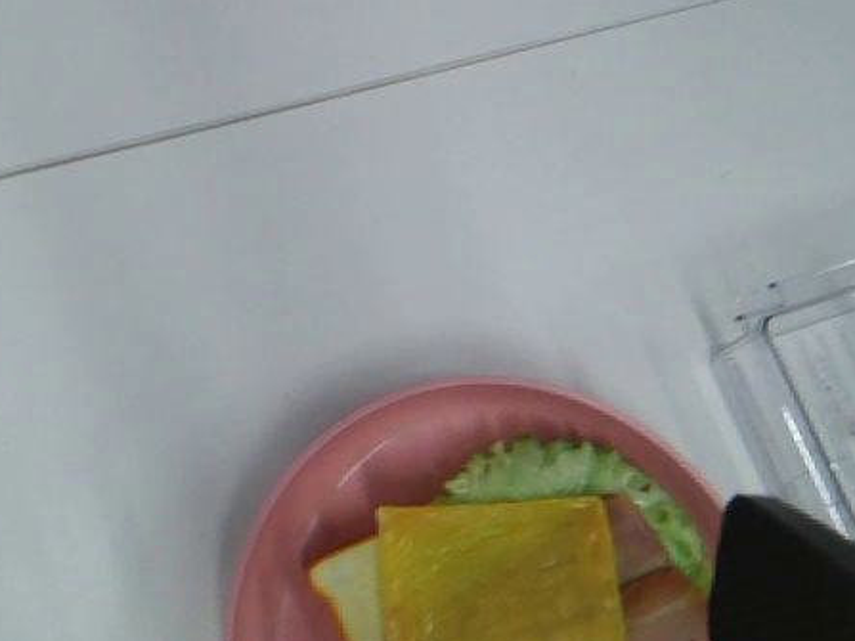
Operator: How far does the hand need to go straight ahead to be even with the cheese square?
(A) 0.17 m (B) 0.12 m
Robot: A
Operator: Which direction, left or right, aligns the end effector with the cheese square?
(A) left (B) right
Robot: B
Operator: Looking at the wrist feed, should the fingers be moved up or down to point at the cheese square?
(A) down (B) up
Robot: A
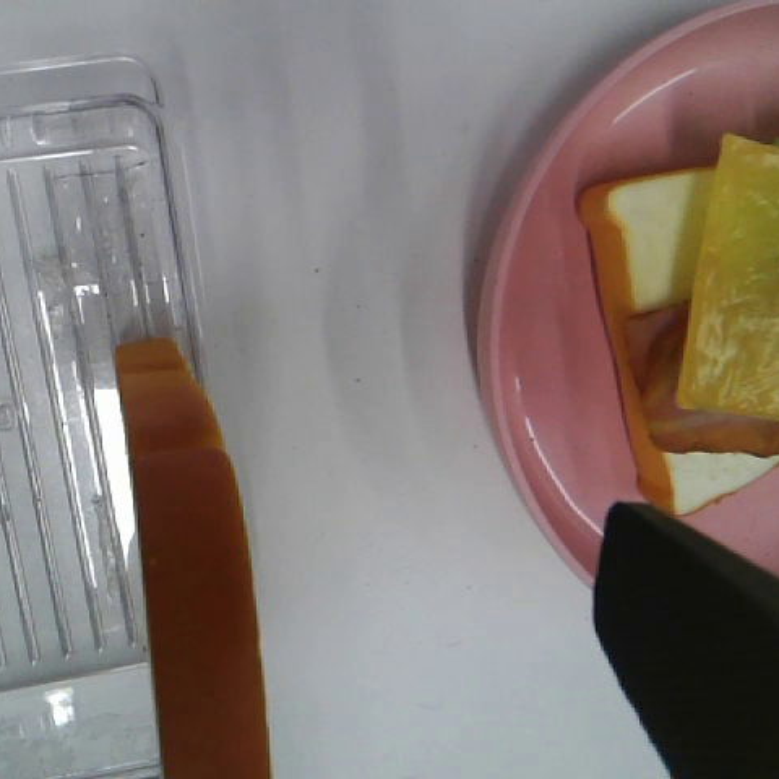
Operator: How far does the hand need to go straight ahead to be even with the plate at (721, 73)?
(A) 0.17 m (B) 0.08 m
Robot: A
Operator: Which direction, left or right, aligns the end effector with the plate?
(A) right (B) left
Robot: A
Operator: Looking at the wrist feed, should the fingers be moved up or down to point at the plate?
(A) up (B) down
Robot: A
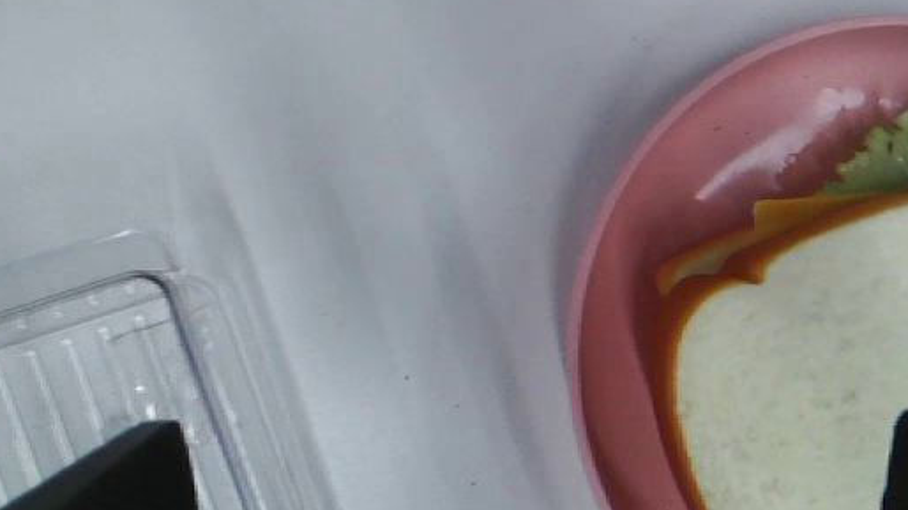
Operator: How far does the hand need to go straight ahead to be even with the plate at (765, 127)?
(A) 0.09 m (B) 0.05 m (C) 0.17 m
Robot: C
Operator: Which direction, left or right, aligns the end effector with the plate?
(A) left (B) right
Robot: B
